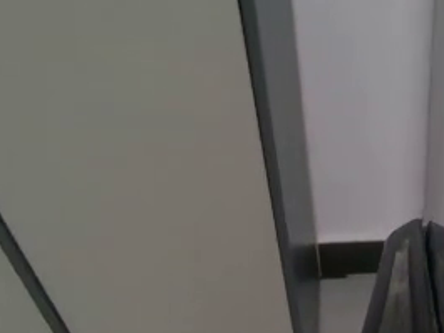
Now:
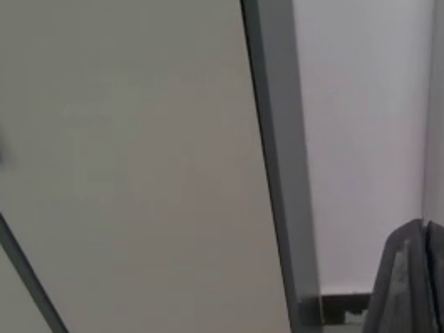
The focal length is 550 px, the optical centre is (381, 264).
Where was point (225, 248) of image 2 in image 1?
[199, 144]
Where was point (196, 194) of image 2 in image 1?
[162, 70]
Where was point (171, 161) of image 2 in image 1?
[129, 23]
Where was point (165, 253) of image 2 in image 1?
[128, 150]
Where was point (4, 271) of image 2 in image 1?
out of view
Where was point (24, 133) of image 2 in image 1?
out of view
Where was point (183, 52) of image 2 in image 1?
out of view
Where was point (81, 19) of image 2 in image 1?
out of view
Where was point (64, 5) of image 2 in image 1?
out of view
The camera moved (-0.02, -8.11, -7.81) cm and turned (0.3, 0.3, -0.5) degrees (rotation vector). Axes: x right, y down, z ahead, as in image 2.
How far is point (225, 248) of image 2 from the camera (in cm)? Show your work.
Match in image 1: (199, 144)
Lens distortion: small
Corrected for the turn = (199, 144) rotated by (-0.3, -0.3, 0.5) degrees = (197, 145)
Disparity in y = 145 - 248 = -103 px
Pixels from centre = 145 - 264 = -119 px
Depth = (focal length × move down - pixels from centre × move ahead) / disparity = (550 × (-8.11) - (-119) × (-7.81)) / (-103) = (-4460.5 - 929.39) / (-103) = -5389.89 / (-103) = 52.3 cm
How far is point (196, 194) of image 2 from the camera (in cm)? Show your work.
Match in image 1: (162, 70)
Lens distortion: small
Corrected for the turn = (162, 70) rotated by (-0.3, -0.3, 0.5) degrees = (161, 71)
Disparity in y = 71 - 194 = -123 px
Pixels from centre = 71 - 264 = -193 px
Depth = (focal length × move down - pixels from centre × move ahead) / disparity = (550 × (-8.11) - (-193) × (-7.81)) / (-123) = (-4460.5 - 1507.33) / (-123) = -5967.83 / (-123) = 48.5 cm
